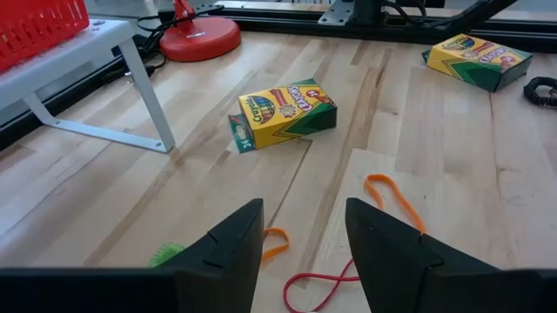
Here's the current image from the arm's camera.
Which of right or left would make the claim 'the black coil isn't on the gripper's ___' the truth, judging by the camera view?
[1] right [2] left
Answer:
2
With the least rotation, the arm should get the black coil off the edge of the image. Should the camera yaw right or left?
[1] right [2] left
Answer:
2
